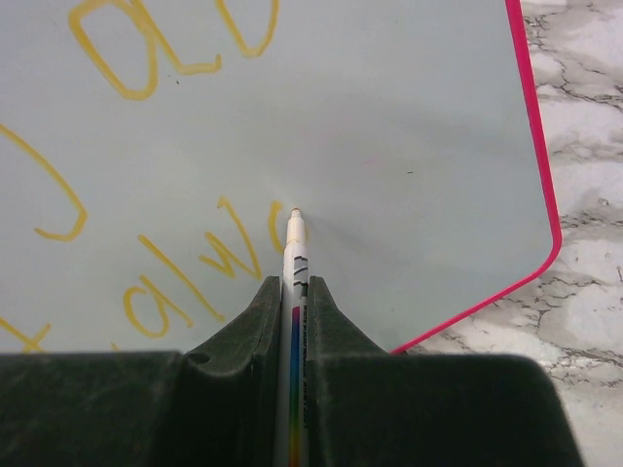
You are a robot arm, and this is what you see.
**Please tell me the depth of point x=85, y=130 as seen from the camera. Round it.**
6in

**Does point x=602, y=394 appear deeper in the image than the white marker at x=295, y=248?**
yes

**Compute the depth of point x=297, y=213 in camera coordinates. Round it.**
7in

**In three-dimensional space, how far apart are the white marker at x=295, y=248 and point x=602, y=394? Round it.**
9in

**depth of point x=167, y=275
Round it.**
8in

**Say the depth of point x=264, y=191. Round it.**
7in

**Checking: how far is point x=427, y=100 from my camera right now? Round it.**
7in

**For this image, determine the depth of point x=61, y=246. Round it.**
7in

